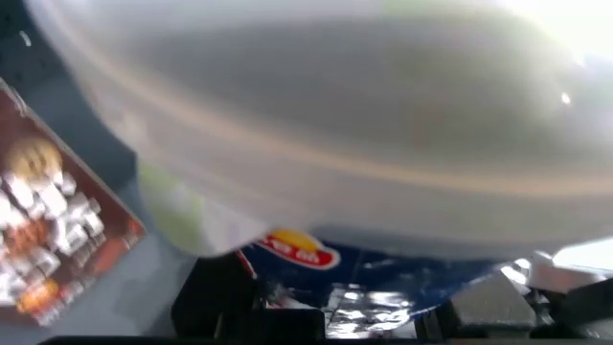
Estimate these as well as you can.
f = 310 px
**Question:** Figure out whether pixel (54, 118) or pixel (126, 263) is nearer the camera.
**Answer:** pixel (126, 263)

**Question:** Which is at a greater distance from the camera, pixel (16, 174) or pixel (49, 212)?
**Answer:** pixel (49, 212)

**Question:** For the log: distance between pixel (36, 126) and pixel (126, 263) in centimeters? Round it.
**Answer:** 14 centimetres

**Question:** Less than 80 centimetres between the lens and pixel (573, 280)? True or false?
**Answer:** true

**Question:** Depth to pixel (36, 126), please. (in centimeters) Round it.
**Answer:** 14 centimetres

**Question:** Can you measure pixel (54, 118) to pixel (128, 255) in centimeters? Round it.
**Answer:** 17 centimetres

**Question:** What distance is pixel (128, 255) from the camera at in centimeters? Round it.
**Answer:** 25 centimetres

